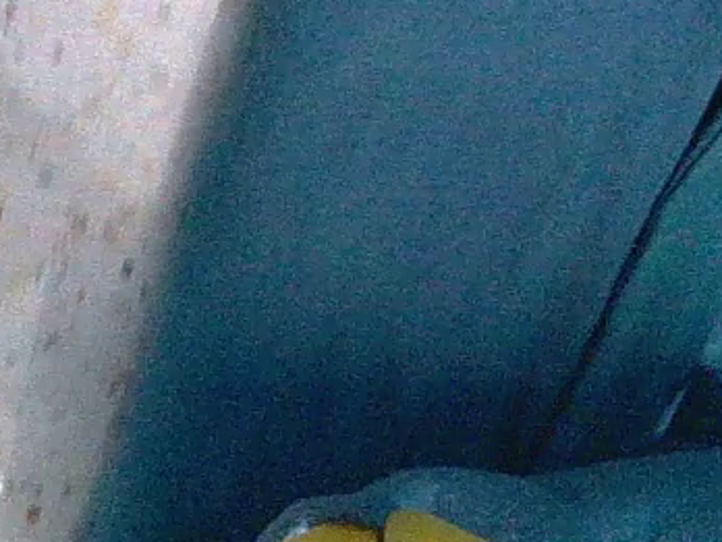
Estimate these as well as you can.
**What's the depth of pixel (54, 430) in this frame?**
I'd estimate 13.3 centimeters.

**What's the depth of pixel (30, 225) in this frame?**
I'd estimate 11.9 centimeters.

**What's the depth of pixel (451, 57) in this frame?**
I'd estimate 14.5 centimeters.

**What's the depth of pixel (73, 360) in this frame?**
I'd estimate 13.0 centimeters.

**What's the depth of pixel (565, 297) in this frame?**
I'd estimate 18.1 centimeters.

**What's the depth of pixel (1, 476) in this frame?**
I'd estimate 13.1 centimeters.

